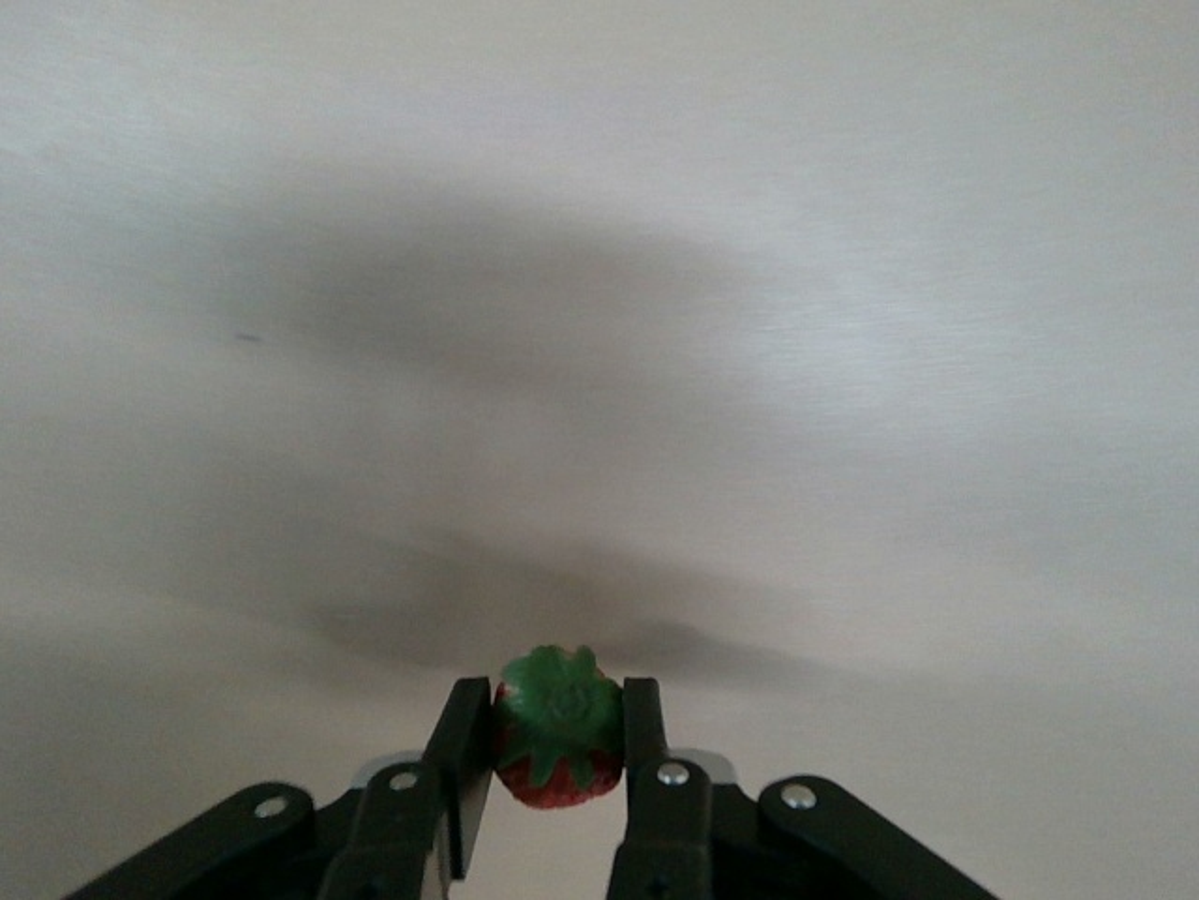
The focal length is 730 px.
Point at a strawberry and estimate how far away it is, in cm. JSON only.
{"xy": [559, 711], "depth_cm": 15.0}
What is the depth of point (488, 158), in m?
0.17
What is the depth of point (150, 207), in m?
0.18
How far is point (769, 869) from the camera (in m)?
0.10
